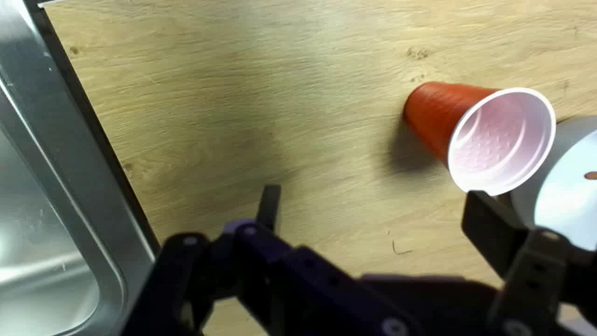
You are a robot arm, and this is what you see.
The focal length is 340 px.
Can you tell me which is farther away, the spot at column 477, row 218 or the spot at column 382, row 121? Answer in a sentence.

The spot at column 382, row 121 is deeper.

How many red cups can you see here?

There is one red cup.

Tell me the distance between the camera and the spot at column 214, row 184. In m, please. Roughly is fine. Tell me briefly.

Somewhere near 0.39 m.

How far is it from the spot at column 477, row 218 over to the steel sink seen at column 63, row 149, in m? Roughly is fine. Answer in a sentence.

It's about 0.38 m.

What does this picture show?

It shows a robot gripper above a wood-look counter with a tipped-over red cup on it and a metal sink to the left.

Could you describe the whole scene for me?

A red cup with a white interior lies on its side on a light wood-grain surface, next to a pale rounded object at the right edge. The metal rim and basin of what looks like a sink fill the left side. Dark gripper parts reach in from the bottom of the view.

